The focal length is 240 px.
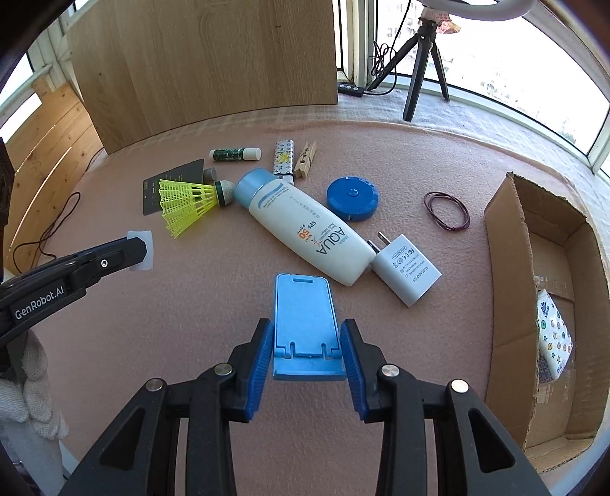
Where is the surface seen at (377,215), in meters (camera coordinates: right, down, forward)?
(0.068, -0.049, 0.214)

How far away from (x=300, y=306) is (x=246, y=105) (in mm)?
373

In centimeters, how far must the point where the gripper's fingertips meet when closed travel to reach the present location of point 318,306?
1.7

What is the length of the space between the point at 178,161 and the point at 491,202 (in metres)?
0.412

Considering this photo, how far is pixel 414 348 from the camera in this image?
15.9cm

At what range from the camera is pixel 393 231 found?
20.5 cm

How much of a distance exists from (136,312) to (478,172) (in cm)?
43.8

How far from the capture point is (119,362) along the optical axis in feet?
0.558

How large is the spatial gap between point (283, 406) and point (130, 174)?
1.388 feet

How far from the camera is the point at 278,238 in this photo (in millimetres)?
199

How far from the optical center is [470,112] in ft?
1.046

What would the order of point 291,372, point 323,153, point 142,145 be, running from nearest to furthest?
point 291,372 < point 323,153 < point 142,145

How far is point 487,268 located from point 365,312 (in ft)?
0.434

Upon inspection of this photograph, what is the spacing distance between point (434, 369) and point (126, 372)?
0.276 m

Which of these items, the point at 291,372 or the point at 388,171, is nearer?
the point at 291,372

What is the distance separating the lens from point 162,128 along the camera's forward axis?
0.352m

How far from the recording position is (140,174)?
30.0 cm

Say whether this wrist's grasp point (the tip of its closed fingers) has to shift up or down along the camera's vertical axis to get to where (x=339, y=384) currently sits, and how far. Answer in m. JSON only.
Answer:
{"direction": "down", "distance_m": 0.048}

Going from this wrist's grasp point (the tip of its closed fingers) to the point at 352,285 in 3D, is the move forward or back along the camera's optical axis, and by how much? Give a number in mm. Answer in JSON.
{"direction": "forward", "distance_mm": 56}

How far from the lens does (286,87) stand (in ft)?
0.992

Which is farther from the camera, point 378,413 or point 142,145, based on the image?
point 142,145

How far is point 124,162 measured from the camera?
0.337 meters

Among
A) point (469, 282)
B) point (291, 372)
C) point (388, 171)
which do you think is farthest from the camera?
point (388, 171)

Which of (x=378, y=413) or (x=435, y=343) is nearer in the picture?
(x=378, y=413)

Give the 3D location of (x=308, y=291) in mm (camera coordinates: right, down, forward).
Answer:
(1, 15, 146)

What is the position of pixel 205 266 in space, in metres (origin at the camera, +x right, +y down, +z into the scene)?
(-0.094, 0.000, 0.207)

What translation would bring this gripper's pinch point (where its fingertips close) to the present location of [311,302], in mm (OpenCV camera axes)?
(2, -15, 10)
